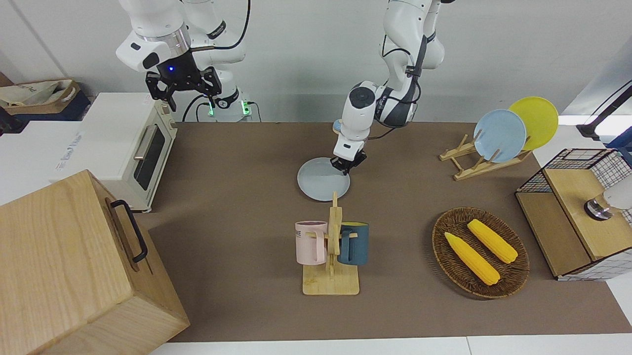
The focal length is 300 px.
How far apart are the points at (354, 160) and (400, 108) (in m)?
0.245
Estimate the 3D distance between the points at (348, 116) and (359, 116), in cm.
3.3
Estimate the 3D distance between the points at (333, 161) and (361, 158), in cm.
10.1
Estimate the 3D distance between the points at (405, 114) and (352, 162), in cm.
25.3
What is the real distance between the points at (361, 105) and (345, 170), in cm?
32.3
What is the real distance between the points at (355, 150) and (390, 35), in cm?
33.4
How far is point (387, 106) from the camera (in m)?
0.852
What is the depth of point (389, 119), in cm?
86.6
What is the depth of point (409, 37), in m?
0.811
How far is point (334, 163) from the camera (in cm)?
100.5
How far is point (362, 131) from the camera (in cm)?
85.8
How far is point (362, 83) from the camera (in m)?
0.879
